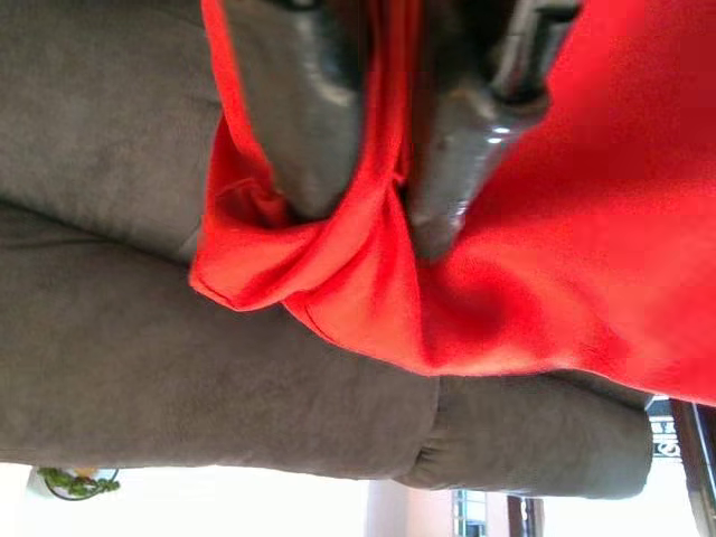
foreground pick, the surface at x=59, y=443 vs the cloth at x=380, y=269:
the cloth at x=380, y=269
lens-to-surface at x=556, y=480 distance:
812 mm
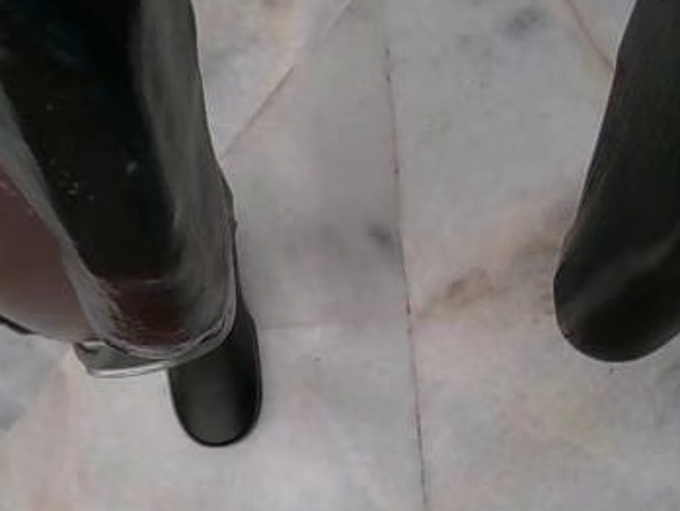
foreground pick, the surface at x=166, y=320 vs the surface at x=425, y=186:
the surface at x=166, y=320
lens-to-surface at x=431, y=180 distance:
622 mm
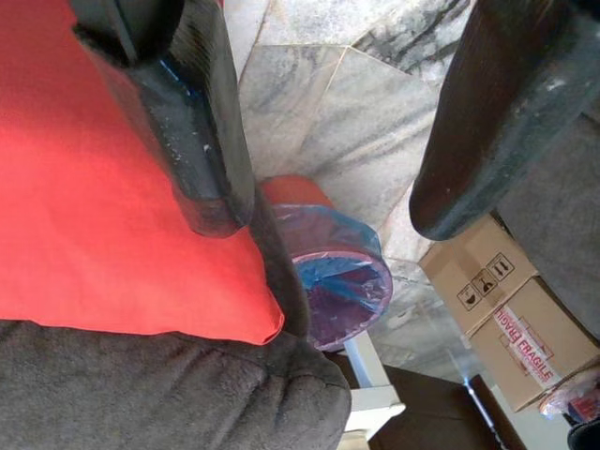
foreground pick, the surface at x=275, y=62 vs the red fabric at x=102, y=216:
the red fabric at x=102, y=216
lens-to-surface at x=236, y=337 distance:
177 mm
